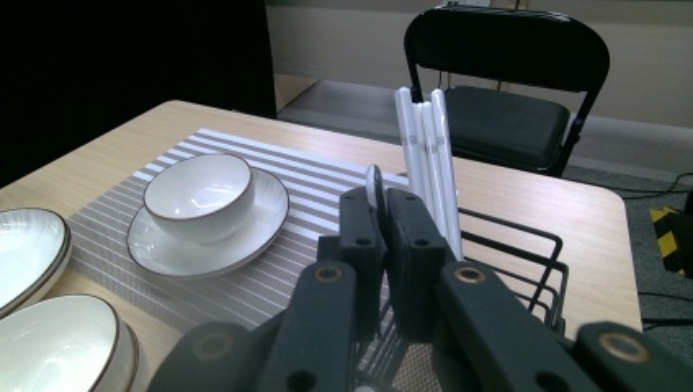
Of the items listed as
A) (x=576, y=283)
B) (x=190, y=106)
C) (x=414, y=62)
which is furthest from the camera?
(x=414, y=62)

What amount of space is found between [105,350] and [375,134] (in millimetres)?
1686

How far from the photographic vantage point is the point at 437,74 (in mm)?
1571

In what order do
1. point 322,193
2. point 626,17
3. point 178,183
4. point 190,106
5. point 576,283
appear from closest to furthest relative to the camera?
1. point 576,283
2. point 178,183
3. point 322,193
4. point 190,106
5. point 626,17

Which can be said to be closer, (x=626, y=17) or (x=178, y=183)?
(x=178, y=183)

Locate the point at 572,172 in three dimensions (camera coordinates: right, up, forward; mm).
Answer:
(983, 97, 1526)

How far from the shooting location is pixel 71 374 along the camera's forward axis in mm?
243

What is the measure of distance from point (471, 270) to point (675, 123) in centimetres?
176.0

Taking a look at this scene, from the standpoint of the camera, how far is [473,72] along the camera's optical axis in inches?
34.27

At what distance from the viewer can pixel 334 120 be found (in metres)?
2.00

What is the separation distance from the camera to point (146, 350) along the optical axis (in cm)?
31.7

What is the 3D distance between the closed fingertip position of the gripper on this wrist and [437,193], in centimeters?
11.3

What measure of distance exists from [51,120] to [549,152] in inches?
62.47

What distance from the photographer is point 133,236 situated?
0.39m

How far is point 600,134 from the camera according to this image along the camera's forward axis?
1536 mm

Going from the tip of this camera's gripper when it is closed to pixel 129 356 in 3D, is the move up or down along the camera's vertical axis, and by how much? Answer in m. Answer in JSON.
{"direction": "down", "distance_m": 0.102}

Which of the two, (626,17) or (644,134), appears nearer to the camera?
(626,17)

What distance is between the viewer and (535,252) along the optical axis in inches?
14.78

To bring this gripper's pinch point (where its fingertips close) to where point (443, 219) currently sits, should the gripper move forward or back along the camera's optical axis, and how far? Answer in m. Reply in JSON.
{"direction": "forward", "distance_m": 0.102}

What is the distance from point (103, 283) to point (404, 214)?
0.41 metres

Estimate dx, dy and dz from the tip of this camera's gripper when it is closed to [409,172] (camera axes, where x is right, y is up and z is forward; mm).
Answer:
(30, 20, 105)

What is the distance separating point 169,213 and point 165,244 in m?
0.05

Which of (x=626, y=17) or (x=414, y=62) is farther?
(x=626, y=17)

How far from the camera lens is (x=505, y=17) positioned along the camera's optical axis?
706mm

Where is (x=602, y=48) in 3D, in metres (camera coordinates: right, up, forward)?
(0.484, 0.277, 0.664)

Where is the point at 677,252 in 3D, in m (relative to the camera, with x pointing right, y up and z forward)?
(1.064, -0.185, 1.130)

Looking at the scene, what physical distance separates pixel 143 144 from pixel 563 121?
3.500 ft
